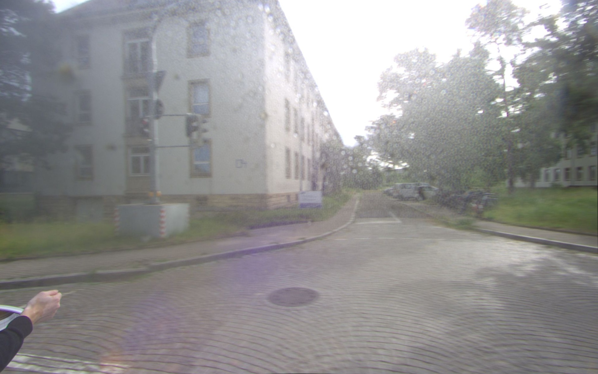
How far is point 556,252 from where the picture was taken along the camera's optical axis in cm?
713

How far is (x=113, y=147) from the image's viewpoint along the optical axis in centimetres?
1984

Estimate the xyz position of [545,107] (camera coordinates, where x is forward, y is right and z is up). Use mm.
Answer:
(8709, 7013, 2330)

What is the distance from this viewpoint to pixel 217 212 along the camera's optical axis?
18460 mm

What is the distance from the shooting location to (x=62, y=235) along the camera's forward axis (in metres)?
7.84

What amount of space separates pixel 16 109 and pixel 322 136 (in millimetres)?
32134

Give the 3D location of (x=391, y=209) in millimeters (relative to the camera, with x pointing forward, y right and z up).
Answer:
(20899, 6338, -1078)

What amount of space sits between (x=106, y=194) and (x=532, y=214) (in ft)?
75.8

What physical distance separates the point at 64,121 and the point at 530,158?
49.5 meters

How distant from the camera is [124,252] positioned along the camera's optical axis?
7.30 metres

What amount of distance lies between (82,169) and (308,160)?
18.9 m

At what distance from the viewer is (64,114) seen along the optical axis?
18035 mm

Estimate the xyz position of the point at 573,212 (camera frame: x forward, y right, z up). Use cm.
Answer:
(1137, 1021, -70)

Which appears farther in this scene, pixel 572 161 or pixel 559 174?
pixel 559 174

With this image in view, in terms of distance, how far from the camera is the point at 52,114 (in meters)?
18.1

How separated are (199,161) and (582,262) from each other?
17.7 metres

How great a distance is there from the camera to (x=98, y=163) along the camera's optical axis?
20134 millimetres

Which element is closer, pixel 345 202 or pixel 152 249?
pixel 152 249

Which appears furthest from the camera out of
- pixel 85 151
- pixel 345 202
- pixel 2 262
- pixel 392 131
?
pixel 345 202

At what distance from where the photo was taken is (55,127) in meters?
17.6

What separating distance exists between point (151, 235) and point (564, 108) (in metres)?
11.5

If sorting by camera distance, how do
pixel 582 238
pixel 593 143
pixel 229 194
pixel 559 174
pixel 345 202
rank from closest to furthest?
pixel 582 238, pixel 229 194, pixel 345 202, pixel 593 143, pixel 559 174
